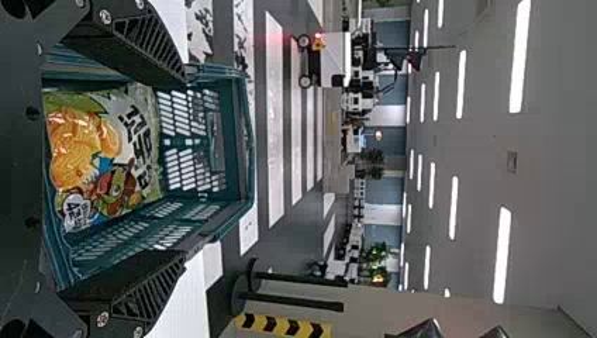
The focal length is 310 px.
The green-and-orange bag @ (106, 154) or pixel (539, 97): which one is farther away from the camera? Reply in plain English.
Of the green-and-orange bag @ (106, 154) and pixel (539, 97), the camera is farther from pixel (539, 97).
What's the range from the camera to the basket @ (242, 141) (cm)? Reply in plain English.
Looking through the camera, the basket @ (242, 141) is about 43.8 cm away.
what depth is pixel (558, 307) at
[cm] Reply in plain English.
Pixel (558, 307) has a depth from the camera of 262.7 cm.
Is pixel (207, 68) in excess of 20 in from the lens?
no
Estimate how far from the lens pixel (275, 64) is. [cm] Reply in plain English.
The camera is separated from pixel (275, 64) by 334.3 cm.
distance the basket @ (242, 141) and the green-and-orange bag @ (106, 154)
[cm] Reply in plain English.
Taking depth into account, the basket @ (242, 141) and the green-and-orange bag @ (106, 154) are 17.2 cm apart.
